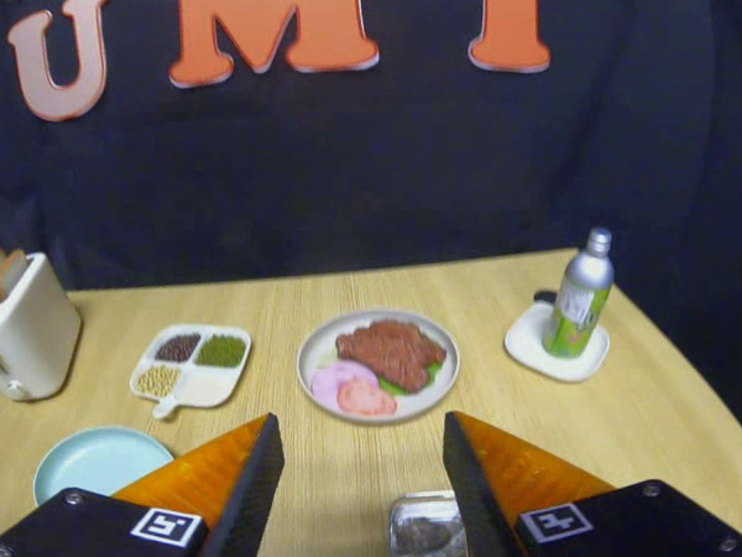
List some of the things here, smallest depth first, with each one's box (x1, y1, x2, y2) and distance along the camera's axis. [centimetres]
1. light blue plate: [33, 427, 173, 505], 34.9 cm
2. green spray bottle: [543, 228, 613, 358], 43.5 cm
3. white divided dish: [129, 324, 251, 420], 48.1 cm
4. brown steak: [336, 319, 445, 392], 49.6 cm
5. white divided dish: [505, 302, 611, 382], 53.0 cm

